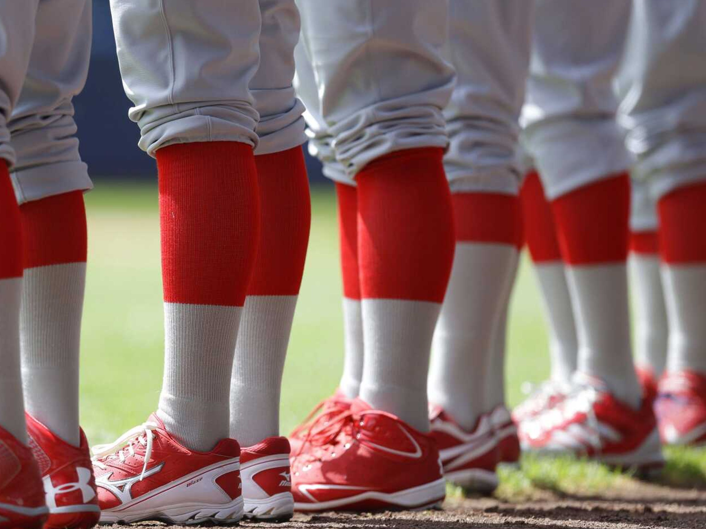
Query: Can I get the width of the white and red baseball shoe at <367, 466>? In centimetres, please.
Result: About 12.9 centimetres, judging by the image.
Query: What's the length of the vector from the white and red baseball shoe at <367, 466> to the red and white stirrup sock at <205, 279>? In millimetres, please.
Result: 347 millimetres
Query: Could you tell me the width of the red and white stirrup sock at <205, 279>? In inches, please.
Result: I'd estimate 3.6 inches.
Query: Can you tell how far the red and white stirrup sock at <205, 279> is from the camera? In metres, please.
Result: Its depth is about 1.850 metres.
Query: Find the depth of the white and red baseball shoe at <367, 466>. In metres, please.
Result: Roughly 2.040 metres.
